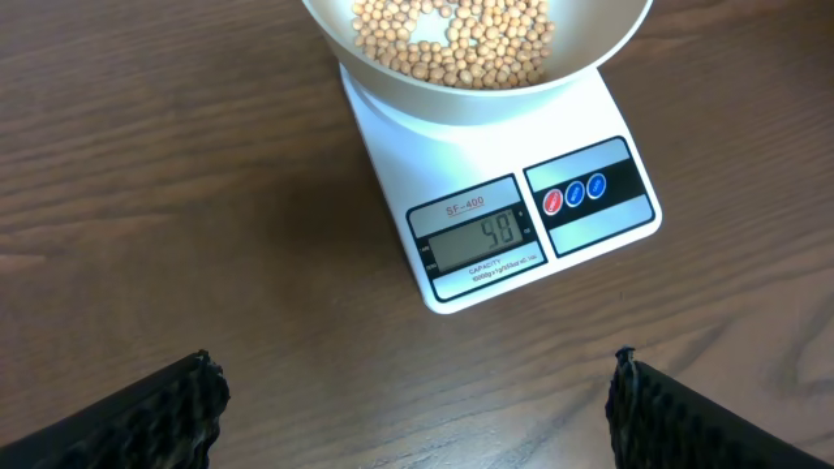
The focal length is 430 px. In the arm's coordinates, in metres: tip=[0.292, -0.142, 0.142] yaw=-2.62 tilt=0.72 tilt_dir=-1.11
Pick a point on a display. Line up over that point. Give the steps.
Display: at (490, 233)
Going straight down, the gripper lands at: (404, 363)
Gap right in the picture ≈ 0.047 m
Gap up in the picture ≈ 0.072 m
Picture right, in the arm's axes = (cos(yaw), sin(yaw)) = (cos(-2.62), sin(-2.62)) = (-0.867, -0.498)
Picture up, in the arm's axes = (-sin(yaw), cos(yaw)) = (0.498, -0.867)
Move = gap right × picture right + gap up × picture up = 0.047 × (-0.867, -0.498) + 0.072 × (0.498, -0.867) = (-0.005, -0.086) m
Goal = tip + move = (0.292, -0.142) + (-0.005, -0.086) = (0.287, -0.228) m
Length of the move = √((-0.005)² + (-0.086)²) = 0.086 m
Lined up before moving (within 0.02 m)? 0.086 ≥ 0.02, so no
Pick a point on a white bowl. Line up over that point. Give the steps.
White bowl: at (597, 24)
Going straight down, the gripper lands at: (404, 363)
Gap right in the picture ≈ 0.096 m
Gap up in the picture ≈ 0.171 m
Picture right, in the arm's axes = (cos(yaw), sin(yaw)) = (cos(-2.62), sin(-2.62)) = (-0.867, -0.498)
Picture up, in the arm's axes = (-sin(yaw), cos(yaw)) = (0.498, -0.867)
Move = gap right × picture right + gap up × picture up = 0.096 × (-0.867, -0.498) + 0.171 × (0.498, -0.867) = (0.002, -0.196) m
Goal = tip + move = (0.292, -0.142) + (0.002, -0.196) = (0.294, -0.338) m
Length of the move = √(0.002² + (-0.196)²) = 0.196 m
Lined up before moving (within 0.02 m)? 0.196 ≥ 0.02, so no
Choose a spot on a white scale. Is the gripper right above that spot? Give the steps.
White scale: at (519, 194)
Going straight down, the gripper lands at: (404, 363)
Gap right in the picture ≈ 0.065 m
Gap up in the picture ≈ 0.094 m
Picture right, in the arm's axes = (cos(yaw), sin(yaw)) = (cos(-2.62), sin(-2.62)) = (-0.867, -0.498)
Picture up, in the arm's axes = (-sin(yaw), cos(yaw)) = (0.498, -0.867)
Move = gap right × picture right + gap up × picture up = 0.065 × (-0.867, -0.498) + 0.094 × (0.498, -0.867) = (-0.010, -0.114) m
Goal = tip + move = (0.292, -0.142) + (-0.010, -0.114) = (0.282, -0.256) m
Length of the move = √((-0.010)² + (-0.114)²) = 0.114 m
Lined up (within 0.02 m)? 0.114 ≥ 0.02, so no
